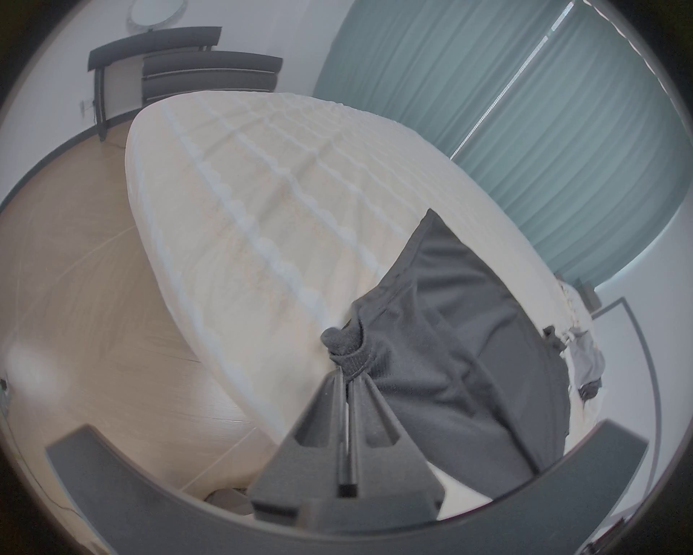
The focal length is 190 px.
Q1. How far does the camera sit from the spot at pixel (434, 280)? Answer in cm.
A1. 19.2 centimeters

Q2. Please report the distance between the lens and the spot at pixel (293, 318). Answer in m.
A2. 0.126 meters

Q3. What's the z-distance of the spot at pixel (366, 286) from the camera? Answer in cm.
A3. 16.4 centimeters

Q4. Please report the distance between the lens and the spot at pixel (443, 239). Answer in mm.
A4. 243 millimeters

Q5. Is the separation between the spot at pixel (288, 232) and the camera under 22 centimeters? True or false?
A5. true

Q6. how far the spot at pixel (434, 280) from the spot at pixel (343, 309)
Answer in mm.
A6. 111 millimeters

